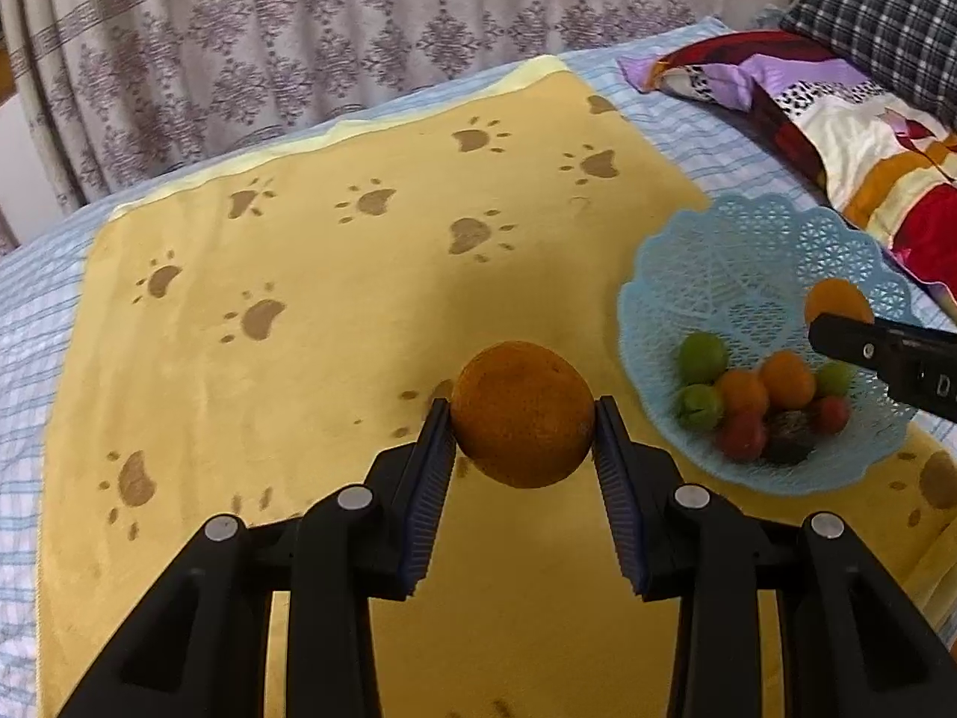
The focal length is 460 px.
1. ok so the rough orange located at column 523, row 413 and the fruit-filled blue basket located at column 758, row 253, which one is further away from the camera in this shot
The fruit-filled blue basket is further.
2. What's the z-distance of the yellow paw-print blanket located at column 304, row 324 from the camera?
It's about 0.326m away.
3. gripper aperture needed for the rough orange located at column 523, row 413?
Approximately 0.035m.
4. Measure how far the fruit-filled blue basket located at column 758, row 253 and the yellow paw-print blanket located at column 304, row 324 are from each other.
Around 0.351m.
